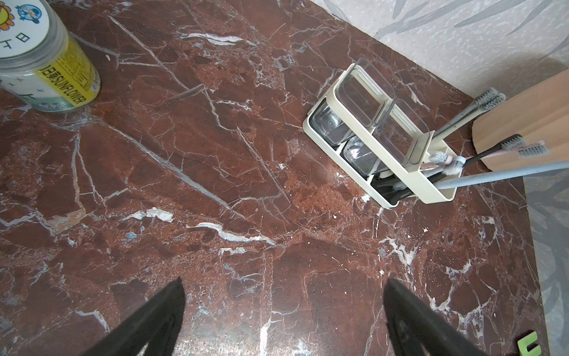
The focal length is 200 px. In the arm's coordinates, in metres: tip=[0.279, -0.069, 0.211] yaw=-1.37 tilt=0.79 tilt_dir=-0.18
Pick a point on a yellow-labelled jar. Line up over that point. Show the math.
Yellow-labelled jar: pixel (46, 61)
Going straight down, the gripper lands at: (232, 252)
Error right in the image ≈ -0.190 m
Error up in the image ≈ 0.170 m
Image right, in the arm's axes = (cos(yaw), sin(yaw)) = (cos(-1.37), sin(-1.37)) = (0.199, -0.980)
Image up, in the arm's axes = (-sin(yaw), cos(yaw)) = (0.980, 0.199)
Move = error right * image right + error up * image up = -0.190 * (0.199, -0.980) + 0.170 * (0.980, 0.199) = (0.129, 0.220) m
Goal = tip + move = (0.279, -0.069) + (0.129, 0.220) = (0.408, 0.151) m
Length of the move = sqrt(0.129^2 + 0.220^2) = 0.255 m
Already lined up (within 0.02 m)? 0.255 >= 0.02, so no
